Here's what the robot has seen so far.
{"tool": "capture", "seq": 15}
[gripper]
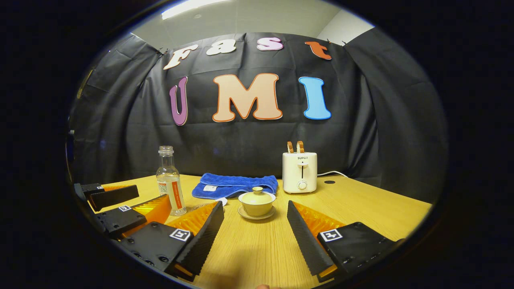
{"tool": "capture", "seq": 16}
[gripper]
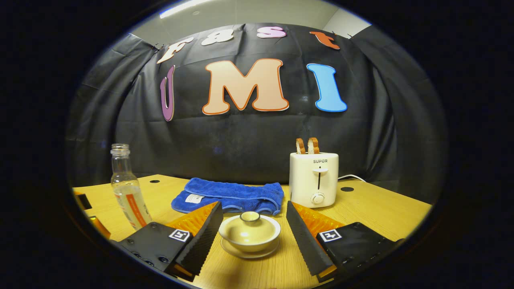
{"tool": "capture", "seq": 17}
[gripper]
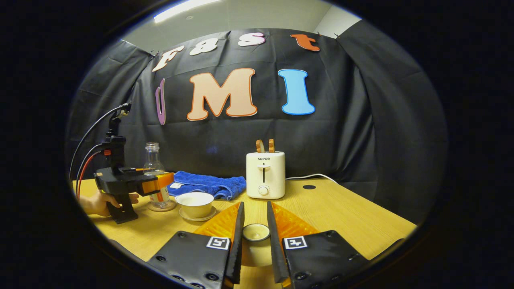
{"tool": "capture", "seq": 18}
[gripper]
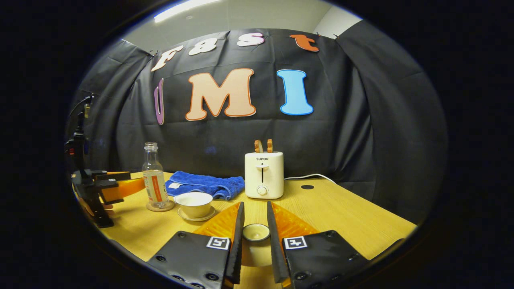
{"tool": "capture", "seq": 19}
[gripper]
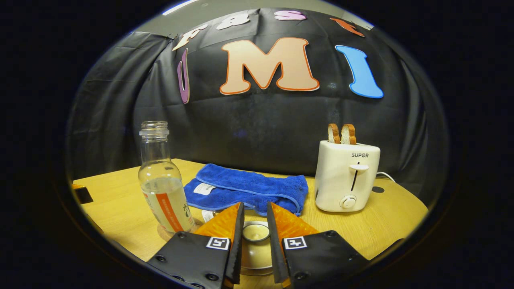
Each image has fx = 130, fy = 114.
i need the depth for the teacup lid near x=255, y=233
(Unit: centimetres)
Approx. 9.4 cm

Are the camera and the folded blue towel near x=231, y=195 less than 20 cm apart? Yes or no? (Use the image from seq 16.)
No

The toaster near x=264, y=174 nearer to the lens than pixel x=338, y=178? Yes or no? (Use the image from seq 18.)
Yes

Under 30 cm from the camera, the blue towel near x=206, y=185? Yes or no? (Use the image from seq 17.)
No

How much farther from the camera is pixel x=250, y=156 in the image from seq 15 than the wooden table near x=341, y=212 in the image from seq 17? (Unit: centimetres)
45.8 cm

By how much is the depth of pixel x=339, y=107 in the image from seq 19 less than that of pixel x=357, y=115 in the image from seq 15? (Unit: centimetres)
21.3 cm

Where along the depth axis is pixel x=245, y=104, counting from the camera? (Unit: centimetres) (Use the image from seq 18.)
Approx. 60.3 cm

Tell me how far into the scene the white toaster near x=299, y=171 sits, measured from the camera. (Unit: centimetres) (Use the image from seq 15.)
Approx. 43.4 cm

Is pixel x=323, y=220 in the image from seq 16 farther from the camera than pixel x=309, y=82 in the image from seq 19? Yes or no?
No

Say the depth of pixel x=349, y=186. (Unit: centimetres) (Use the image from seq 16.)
Approx. 41.7 cm

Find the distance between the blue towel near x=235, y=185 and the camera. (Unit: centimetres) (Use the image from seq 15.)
Approx. 47.0 cm

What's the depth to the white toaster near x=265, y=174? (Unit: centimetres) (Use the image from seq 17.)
Approx. 38.3 cm

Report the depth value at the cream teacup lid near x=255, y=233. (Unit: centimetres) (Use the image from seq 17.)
Approx. 9.5 cm

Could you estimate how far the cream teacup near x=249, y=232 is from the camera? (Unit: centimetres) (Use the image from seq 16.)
Approx. 13.8 cm

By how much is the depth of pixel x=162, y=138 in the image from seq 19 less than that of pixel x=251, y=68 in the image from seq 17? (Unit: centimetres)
45.4 cm

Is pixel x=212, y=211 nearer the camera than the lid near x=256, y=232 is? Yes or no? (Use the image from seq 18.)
No

